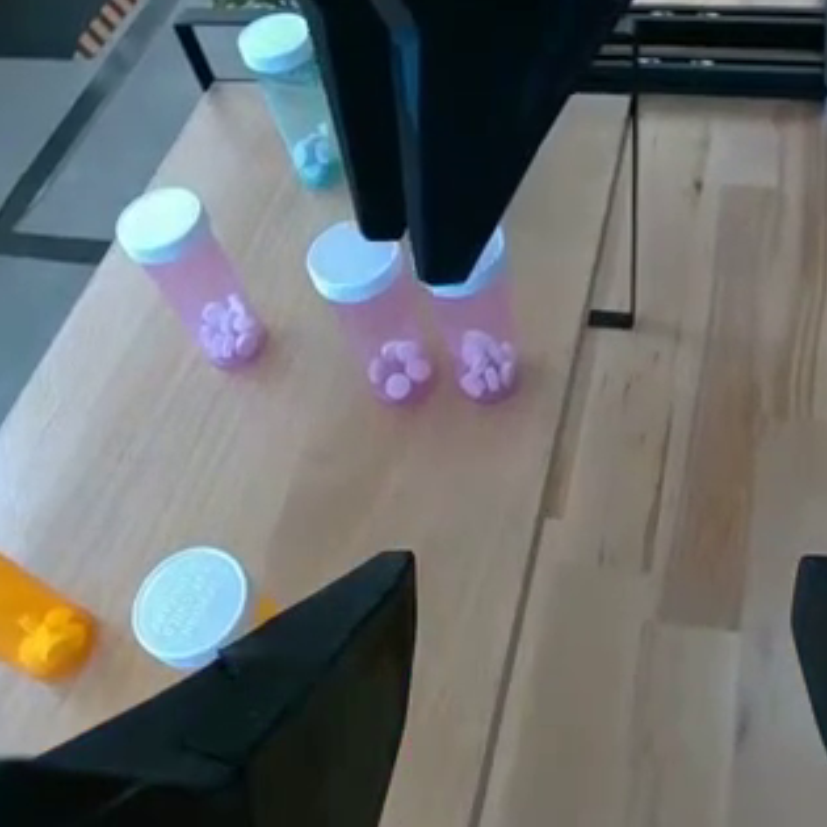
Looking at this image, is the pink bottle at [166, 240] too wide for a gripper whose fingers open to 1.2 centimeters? Yes
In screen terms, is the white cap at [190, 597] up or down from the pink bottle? Down
